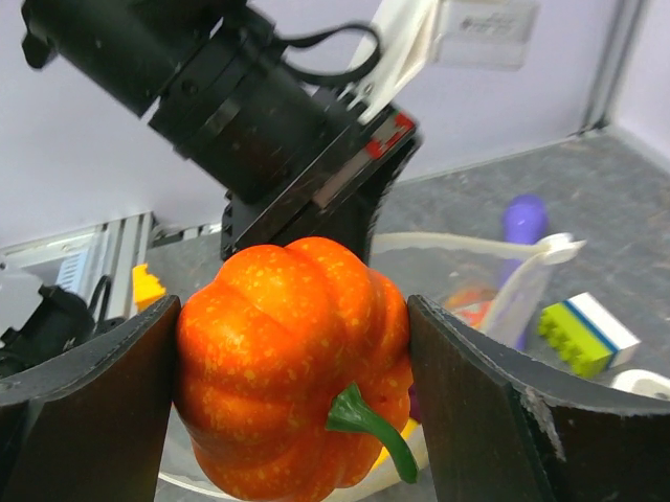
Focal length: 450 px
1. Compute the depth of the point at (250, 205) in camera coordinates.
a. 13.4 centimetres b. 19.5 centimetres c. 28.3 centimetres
b. 19.5 centimetres
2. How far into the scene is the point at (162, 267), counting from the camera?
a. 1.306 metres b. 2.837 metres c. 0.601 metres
c. 0.601 metres
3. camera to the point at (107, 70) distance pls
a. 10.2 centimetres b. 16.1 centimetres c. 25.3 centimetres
b. 16.1 centimetres
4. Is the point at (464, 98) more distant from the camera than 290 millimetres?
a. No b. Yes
b. Yes
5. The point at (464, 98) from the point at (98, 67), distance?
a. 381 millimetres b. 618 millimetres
b. 618 millimetres
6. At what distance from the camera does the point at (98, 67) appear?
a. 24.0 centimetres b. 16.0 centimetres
b. 16.0 centimetres
